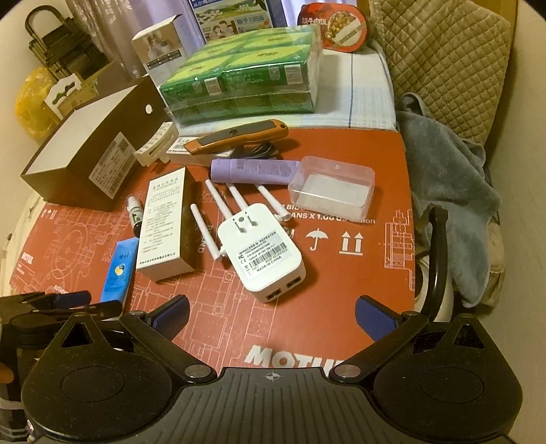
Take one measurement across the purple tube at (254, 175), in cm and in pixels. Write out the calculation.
True span ~ 3.1 cm
Endpoints: (254, 184), (255, 159)
Span in the image = sqrt((255 - 254)**2 + (184 - 159)**2) = 25 px
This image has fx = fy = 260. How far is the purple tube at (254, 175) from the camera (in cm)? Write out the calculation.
Depth = focal length * true span / span in the image = 260 * 3.1 / 25 = 32.2 cm
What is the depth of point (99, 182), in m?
0.34
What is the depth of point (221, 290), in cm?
25.6
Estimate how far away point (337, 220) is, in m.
0.27
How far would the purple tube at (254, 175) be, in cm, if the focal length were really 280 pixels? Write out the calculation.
Depth = focal length * true span / span in the image = 280 * 3.1 / 25 = 34.7 cm
